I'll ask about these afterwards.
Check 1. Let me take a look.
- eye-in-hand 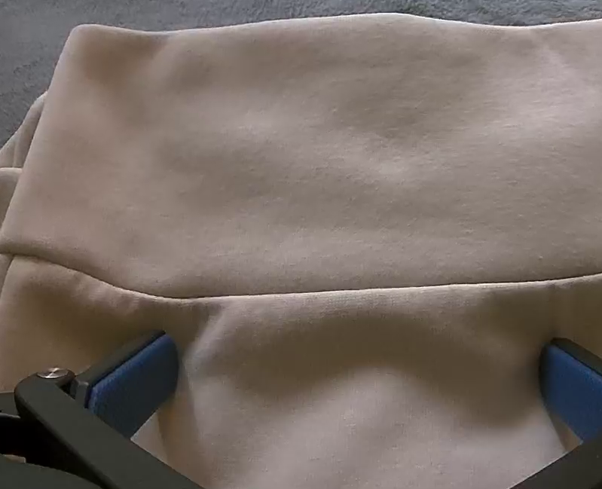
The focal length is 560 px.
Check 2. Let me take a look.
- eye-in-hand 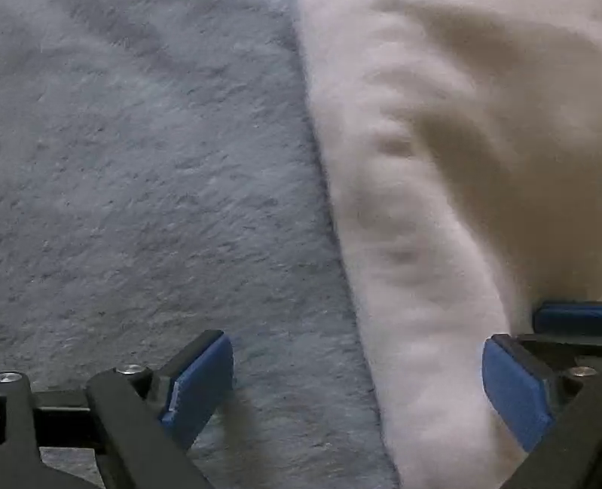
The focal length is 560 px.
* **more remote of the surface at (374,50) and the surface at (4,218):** surface at (374,50)
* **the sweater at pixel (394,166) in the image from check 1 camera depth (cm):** 15
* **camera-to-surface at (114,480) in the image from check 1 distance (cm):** 7
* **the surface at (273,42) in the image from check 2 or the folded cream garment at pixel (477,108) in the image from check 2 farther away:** surface at (273,42) in the image from check 2
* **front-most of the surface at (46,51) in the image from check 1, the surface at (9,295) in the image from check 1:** surface at (9,295) in the image from check 1
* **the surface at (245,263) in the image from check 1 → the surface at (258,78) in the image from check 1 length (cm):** 6
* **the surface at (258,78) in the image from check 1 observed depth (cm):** 17
